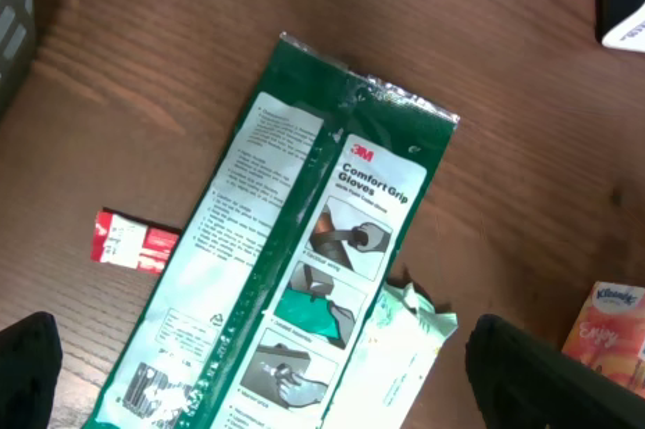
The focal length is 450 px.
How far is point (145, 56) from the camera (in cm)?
32.5
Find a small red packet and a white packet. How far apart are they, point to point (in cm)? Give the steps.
Small red packet: at (135, 245), depth ≈ 30.4 cm
White packet: at (403, 345), depth ≈ 29.3 cm
Offset across the image ≈ 18.8 cm
Depth offset = 30.4 - 29.3 = 1.1 cm
Straight-line distance = √(offset across the image² + depth offset²) = √(18.8² + 1.1²) = 18.8 cm
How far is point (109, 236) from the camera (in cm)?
30.3
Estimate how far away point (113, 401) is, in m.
0.282
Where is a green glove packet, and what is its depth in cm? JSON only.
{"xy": [298, 275], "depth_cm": 29.1}
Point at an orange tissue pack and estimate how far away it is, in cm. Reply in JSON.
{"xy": [633, 332], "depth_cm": 29.6}
